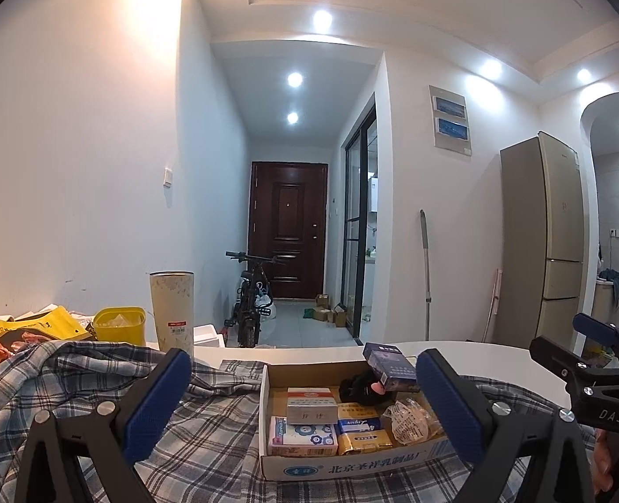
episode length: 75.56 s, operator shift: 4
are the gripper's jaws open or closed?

wide open

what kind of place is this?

it's a room in a home, with a hallway leading to a front door.

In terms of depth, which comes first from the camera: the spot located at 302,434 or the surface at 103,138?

The spot located at 302,434, it seems.

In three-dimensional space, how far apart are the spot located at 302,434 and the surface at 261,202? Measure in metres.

It comes to 4.087m.

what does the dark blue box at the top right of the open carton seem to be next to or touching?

it's right by the blue pad of the right gripper arm.

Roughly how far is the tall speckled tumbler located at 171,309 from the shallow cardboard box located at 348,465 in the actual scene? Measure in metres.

Looks like 0.356m.

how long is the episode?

the episode is 75.56 s long.

